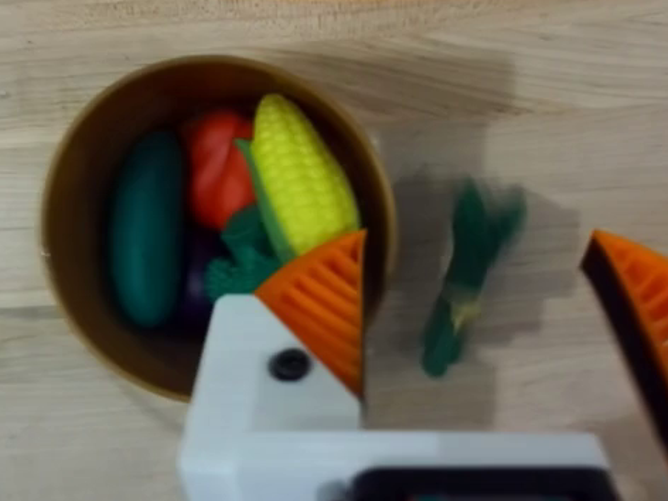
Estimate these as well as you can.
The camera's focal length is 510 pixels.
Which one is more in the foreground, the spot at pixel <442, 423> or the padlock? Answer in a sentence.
No padlock in view, so I can't say.

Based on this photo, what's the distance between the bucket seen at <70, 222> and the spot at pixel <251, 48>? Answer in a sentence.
The distance is about 136 millimeters.

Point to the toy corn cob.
<300, 173>

